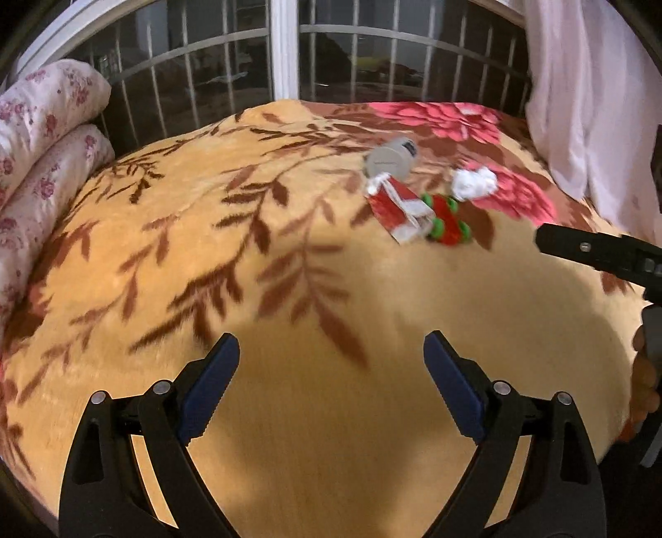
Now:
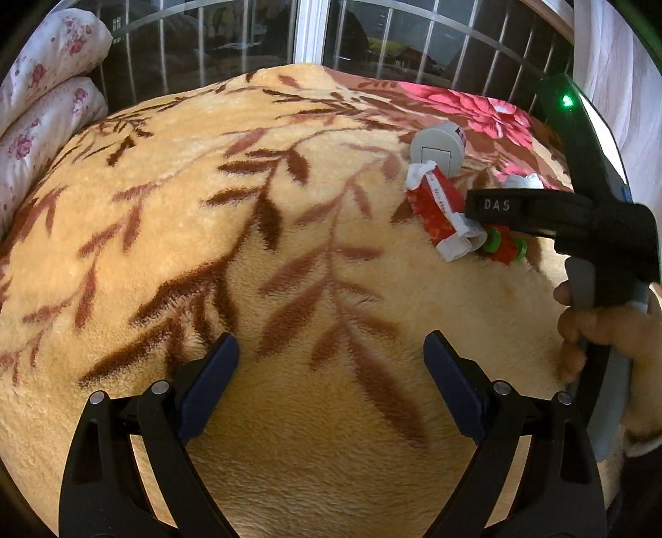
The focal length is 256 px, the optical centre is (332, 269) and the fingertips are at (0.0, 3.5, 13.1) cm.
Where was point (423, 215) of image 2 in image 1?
[381, 214]
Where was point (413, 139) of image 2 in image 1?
[369, 158]
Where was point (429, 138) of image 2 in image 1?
[379, 155]
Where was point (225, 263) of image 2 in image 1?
[232, 263]
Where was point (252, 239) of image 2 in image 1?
[250, 247]
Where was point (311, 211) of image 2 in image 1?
[291, 224]
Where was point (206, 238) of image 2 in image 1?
[218, 249]
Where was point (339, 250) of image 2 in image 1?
[311, 248]
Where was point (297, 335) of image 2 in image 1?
[282, 303]
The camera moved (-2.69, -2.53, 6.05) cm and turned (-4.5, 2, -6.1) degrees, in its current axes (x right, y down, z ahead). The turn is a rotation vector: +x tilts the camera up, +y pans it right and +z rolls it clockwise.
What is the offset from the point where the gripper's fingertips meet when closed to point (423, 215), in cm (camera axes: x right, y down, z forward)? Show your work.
Match in image 1: (381, 214)
Lens distortion: too large to triangulate
Depth by eye ≈ 17.9 cm
Right of the camera ≈ 6.8 cm
Down from the camera ≈ -4.0 cm
From the fingertips = (right, down, depth) - fingertips = (6.8, -4.0, 17.9) - (0.0, 3.5, 13.1) = (6.8, -7.5, 4.8) cm
Would the fingertips close on that exact spot? no
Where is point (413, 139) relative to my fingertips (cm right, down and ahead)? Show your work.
Match in image 1: (369, 158)
Lens distortion: too large to triangulate
Depth by eye ≈ 19.8 cm
Right of the camera ≈ 7.2 cm
Down from the camera ≈ -11.5 cm
From the fingertips = (right, down, depth) - fingertips = (7.2, -11.5, 19.8) - (0.0, 3.5, 13.1) = (7.2, -15.0, 6.7) cm
Would the fingertips close on that exact spot? no
